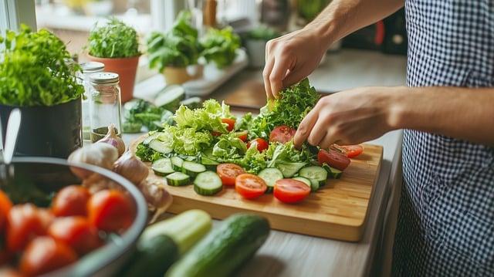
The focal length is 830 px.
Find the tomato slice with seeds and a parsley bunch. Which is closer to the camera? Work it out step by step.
Tomato slice with seeds: pixel (290, 190), depth: about 135.8 cm
Parsley bunch: pixel (113, 41), depth: about 175.9 cm
Compare the depths: 135.8 < 175.9
Closer to the camera: tomato slice with seeds
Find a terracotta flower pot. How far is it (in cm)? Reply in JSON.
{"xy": [122, 72], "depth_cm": 180.7}
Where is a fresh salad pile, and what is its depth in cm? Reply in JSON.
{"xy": [244, 150], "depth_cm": 153.8}
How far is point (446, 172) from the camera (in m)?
1.342
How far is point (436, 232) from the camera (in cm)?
136.9
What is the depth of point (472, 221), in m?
1.317
